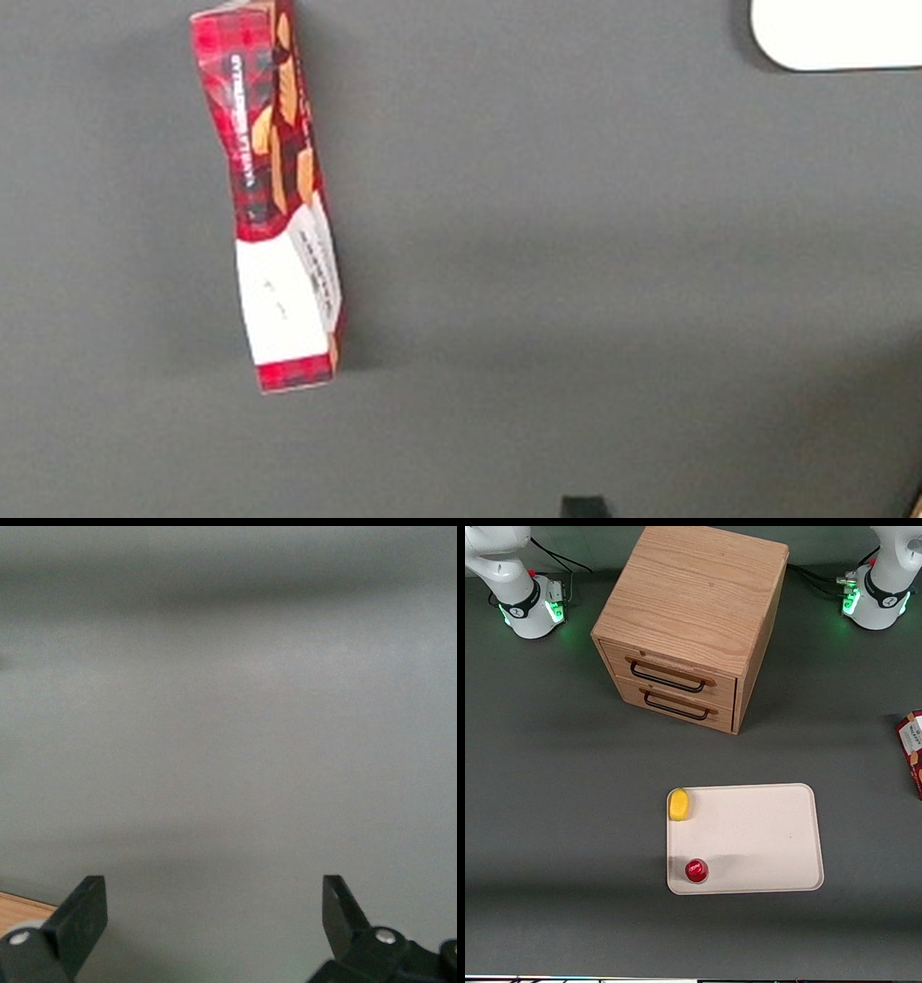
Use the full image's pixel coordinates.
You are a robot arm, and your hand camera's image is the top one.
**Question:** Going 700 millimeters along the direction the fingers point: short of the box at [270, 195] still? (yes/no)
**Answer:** no

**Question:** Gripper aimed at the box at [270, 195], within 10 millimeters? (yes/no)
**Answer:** no

